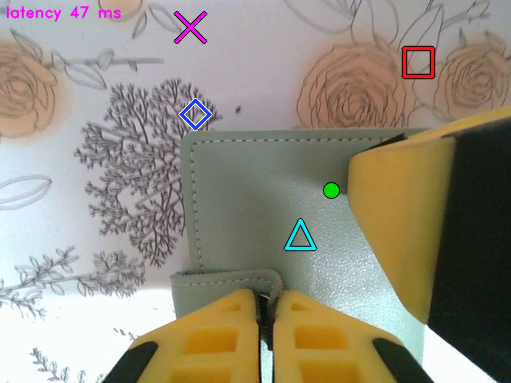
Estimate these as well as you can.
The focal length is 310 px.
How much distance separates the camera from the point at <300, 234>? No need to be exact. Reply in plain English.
10 cm, roughly.
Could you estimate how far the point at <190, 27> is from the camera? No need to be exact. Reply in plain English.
I'd say 9 cm.
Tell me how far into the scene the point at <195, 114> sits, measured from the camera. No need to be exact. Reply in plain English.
The point at <195, 114> sits about 10 cm away.
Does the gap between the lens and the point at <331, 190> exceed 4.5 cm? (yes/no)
Yes
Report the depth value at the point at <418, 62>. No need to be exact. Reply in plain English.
Approximately 10 cm.
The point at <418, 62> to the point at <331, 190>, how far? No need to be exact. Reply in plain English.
My estimate is 5 cm.
